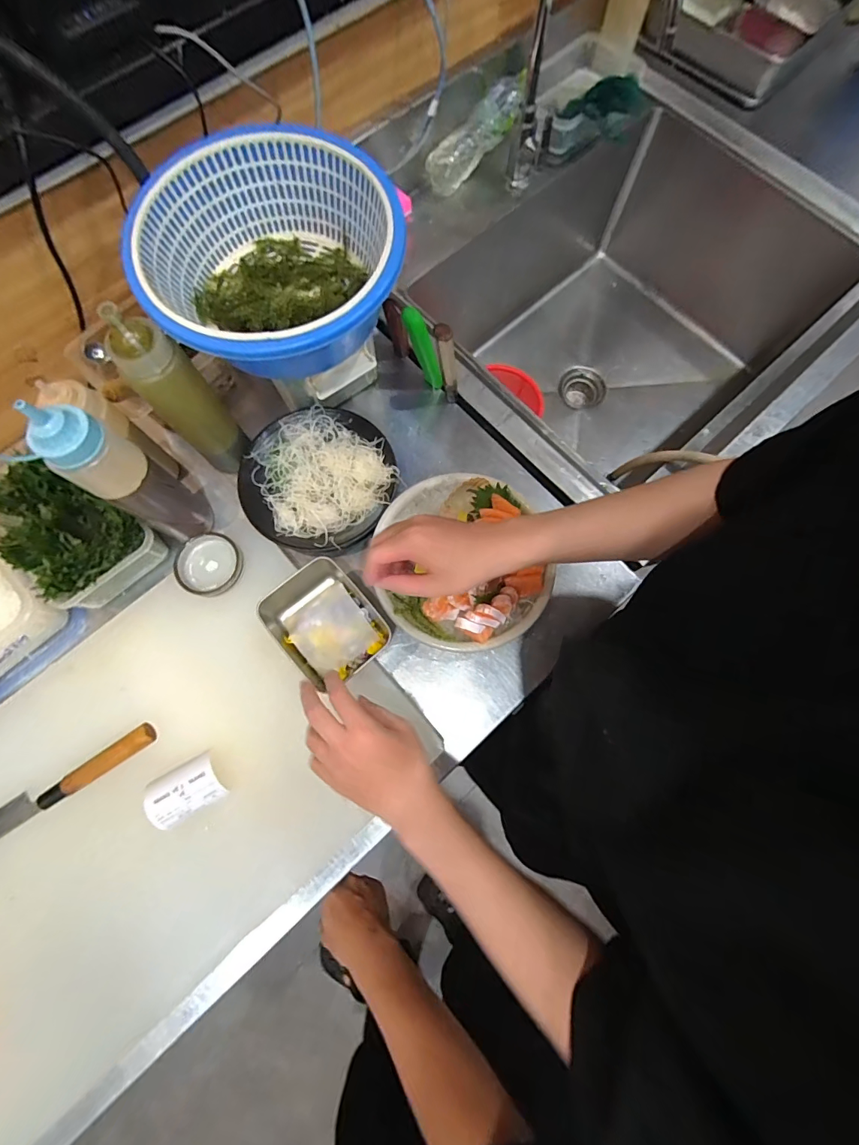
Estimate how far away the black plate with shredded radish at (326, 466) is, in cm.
60.8
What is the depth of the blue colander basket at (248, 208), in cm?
48.9
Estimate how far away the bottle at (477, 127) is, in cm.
74.1
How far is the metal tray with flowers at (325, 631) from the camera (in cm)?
51.6
